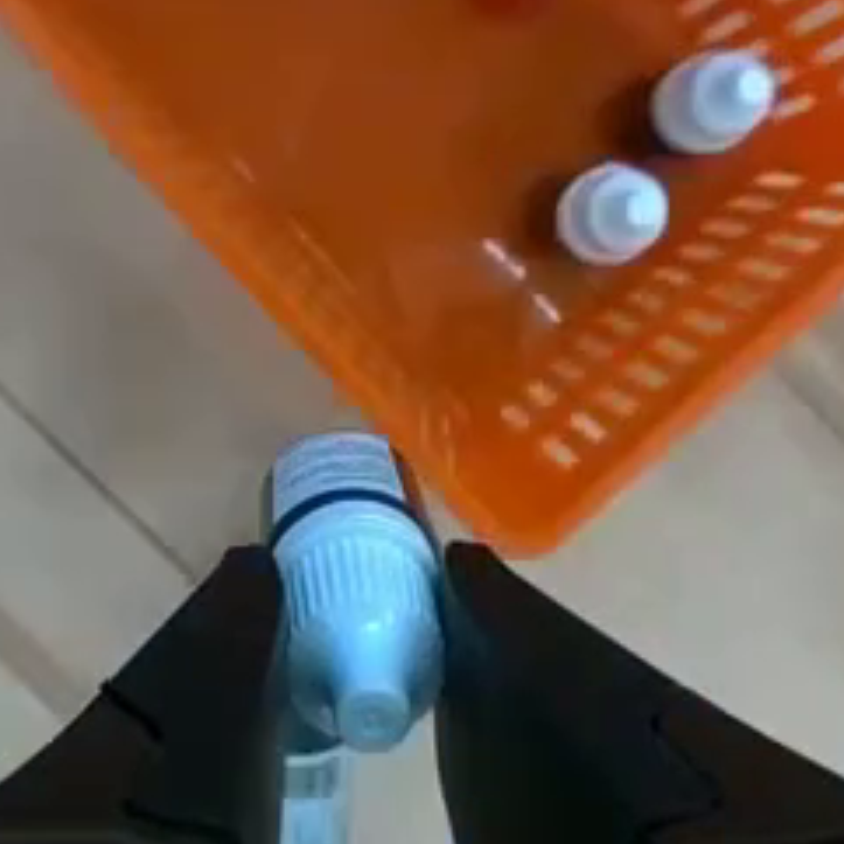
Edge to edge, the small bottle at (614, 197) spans 0.020 m.
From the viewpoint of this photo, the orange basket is 0.241 m away.
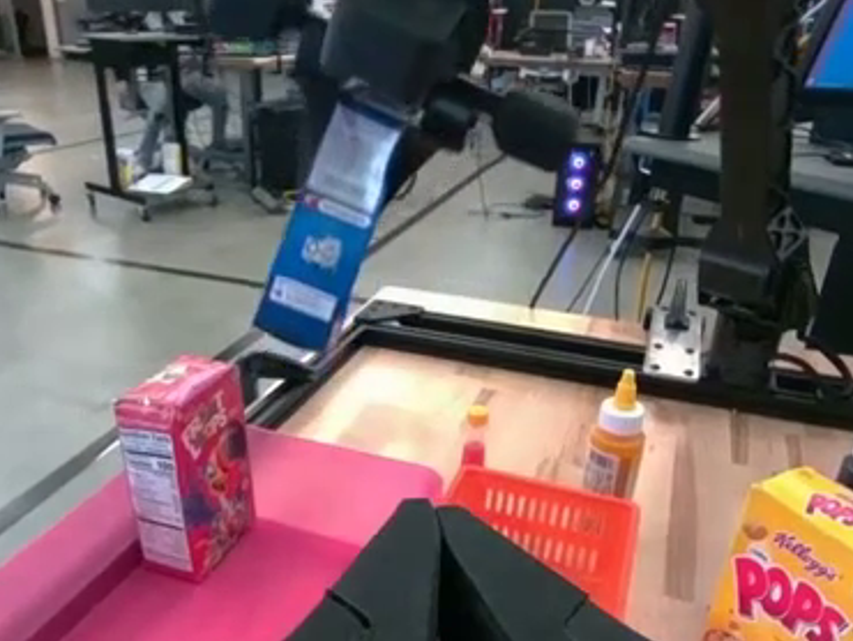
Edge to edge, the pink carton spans 0.076 m.
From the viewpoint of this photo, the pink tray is 0.427 m away.
